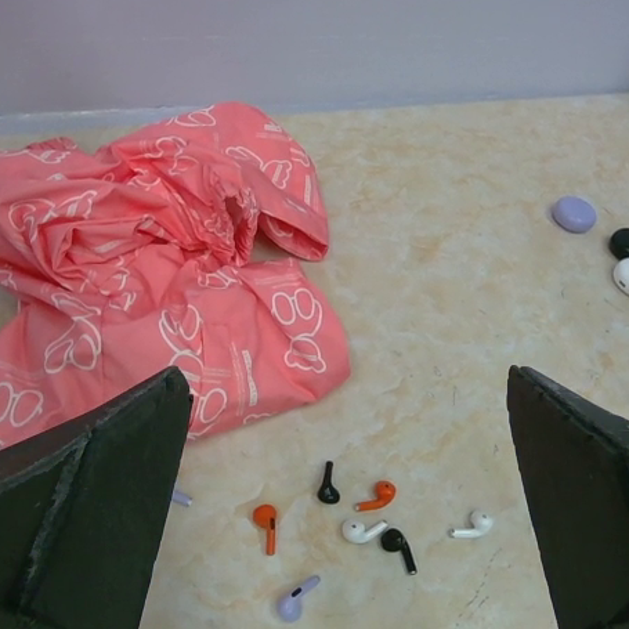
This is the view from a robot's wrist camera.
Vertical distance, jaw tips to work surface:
26.1 cm.
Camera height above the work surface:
38.9 cm.
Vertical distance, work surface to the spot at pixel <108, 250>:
8.2 cm.
